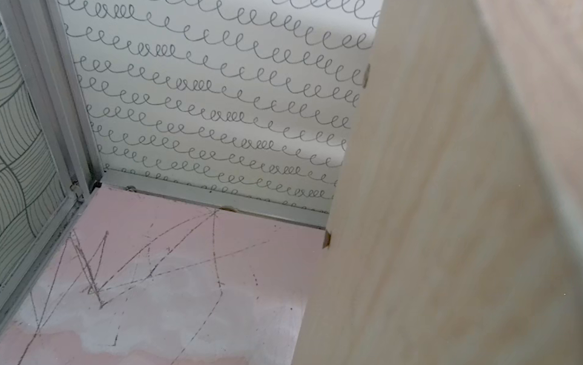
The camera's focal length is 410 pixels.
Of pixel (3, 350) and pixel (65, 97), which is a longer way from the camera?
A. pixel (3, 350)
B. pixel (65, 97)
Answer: B. pixel (65, 97)
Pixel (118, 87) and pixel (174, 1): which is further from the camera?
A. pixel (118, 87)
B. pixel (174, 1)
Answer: A. pixel (118, 87)
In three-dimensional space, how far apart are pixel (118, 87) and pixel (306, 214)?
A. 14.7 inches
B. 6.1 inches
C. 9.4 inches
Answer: C. 9.4 inches
